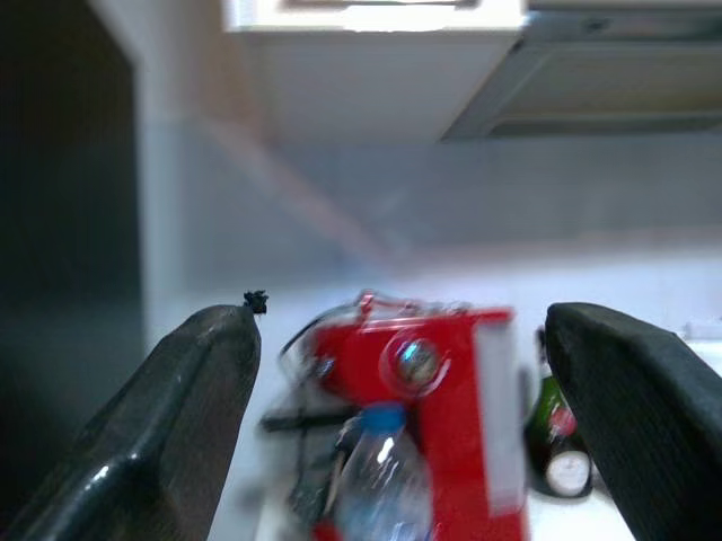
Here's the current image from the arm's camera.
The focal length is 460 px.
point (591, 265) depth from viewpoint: 79.5 centimeters
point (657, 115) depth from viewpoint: 76.1 centimeters
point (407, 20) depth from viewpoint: 40.4 centimeters
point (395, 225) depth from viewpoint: 77.4 centimeters
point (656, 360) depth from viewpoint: 6.8 centimeters
